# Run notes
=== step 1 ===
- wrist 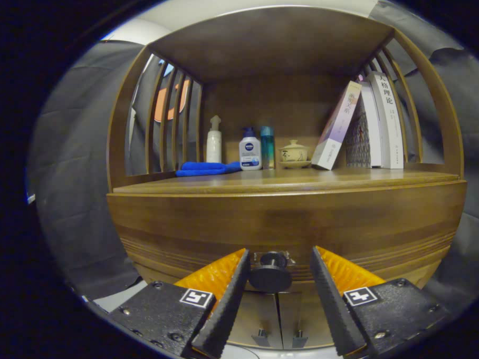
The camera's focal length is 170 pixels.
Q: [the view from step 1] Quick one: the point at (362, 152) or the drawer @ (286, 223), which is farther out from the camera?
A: point at (362, 152)
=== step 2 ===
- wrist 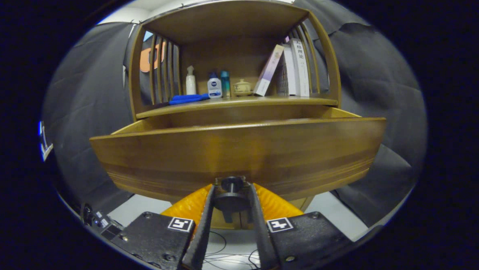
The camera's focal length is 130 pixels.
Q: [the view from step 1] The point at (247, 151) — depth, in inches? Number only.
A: 18.4
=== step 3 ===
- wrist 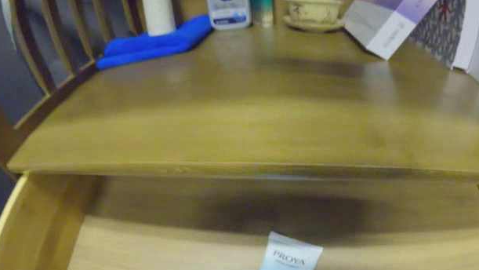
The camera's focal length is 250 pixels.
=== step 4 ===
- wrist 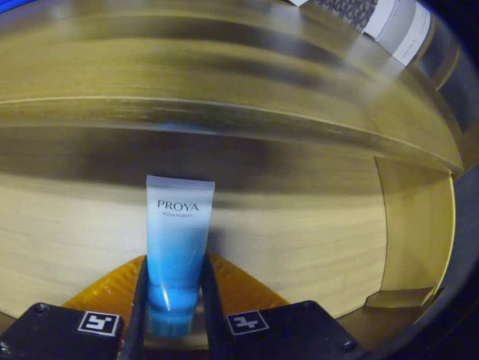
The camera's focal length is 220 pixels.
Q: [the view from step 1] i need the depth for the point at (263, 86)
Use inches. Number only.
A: 18.8
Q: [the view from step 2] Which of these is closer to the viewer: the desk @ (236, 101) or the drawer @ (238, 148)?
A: drawer
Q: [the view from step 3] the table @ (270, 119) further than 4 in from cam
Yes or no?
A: Yes.
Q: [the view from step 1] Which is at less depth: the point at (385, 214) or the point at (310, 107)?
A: point at (385, 214)
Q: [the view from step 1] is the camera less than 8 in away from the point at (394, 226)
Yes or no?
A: Yes.
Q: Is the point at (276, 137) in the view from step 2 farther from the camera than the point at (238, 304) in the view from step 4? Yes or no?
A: Yes.
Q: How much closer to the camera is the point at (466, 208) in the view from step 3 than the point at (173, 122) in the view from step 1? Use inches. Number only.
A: 8.8
